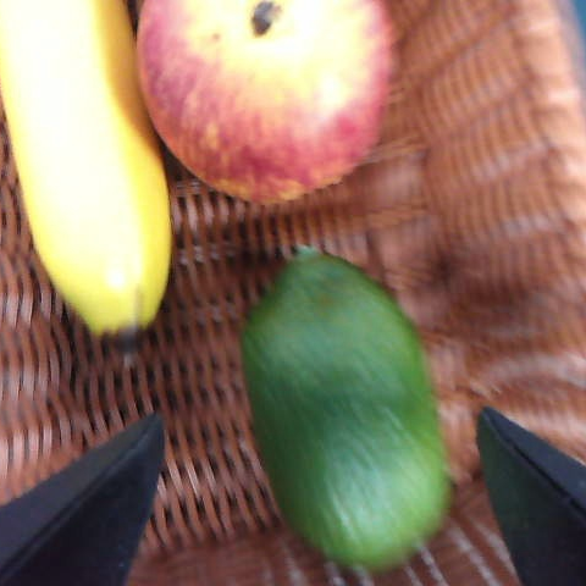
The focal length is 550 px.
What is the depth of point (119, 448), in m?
0.103
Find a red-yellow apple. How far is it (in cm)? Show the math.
Location: (264, 92)
Edges: (147, 102), (385, 102)
Apparent size = 385 - 147 = 238 px
True size ≈ 6.4 cm
Distance = focal length · true size / apparent size = 550 · 6.4 / 238 = 14.8 cm
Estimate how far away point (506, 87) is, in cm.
16.0
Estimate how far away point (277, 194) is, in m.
0.159
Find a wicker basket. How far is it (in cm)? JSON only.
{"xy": [510, 244], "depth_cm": 16.6}
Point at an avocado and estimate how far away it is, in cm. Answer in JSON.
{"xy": [344, 408], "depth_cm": 13.5}
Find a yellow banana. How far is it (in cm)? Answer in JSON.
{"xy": [83, 159], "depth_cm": 15.2}
